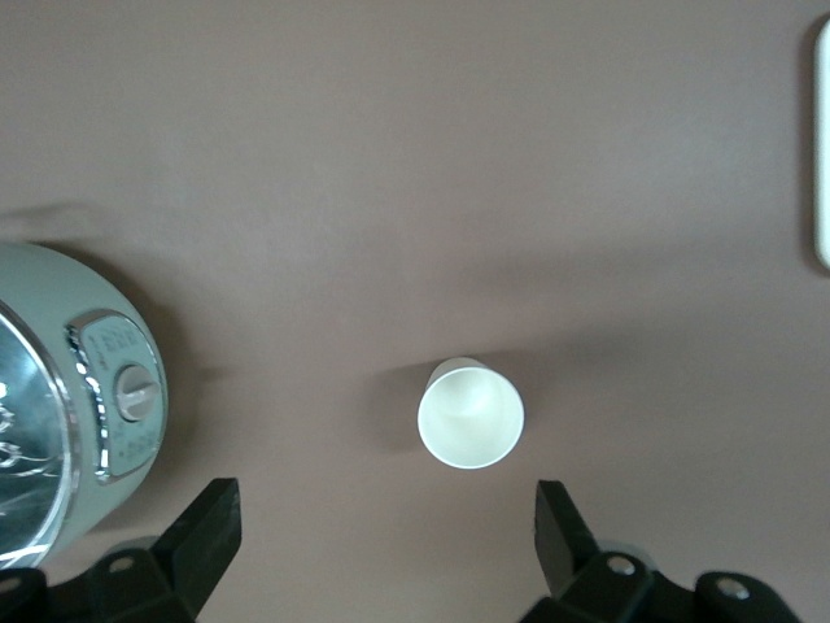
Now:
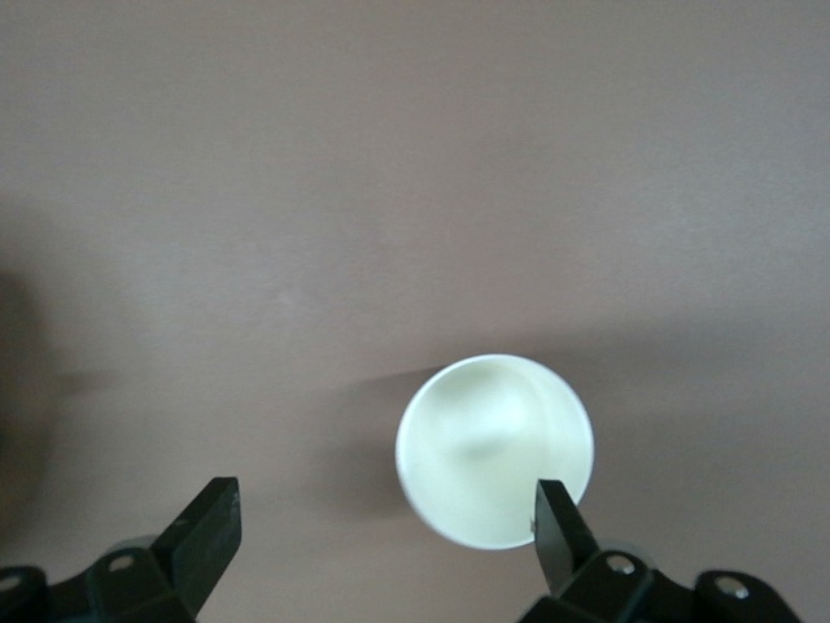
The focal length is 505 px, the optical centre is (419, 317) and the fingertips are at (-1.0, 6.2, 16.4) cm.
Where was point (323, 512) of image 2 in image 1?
[368, 449]
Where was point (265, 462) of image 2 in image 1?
[331, 421]
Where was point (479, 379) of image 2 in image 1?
[466, 378]
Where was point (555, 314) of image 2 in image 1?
[517, 327]
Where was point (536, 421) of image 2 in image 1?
[497, 406]
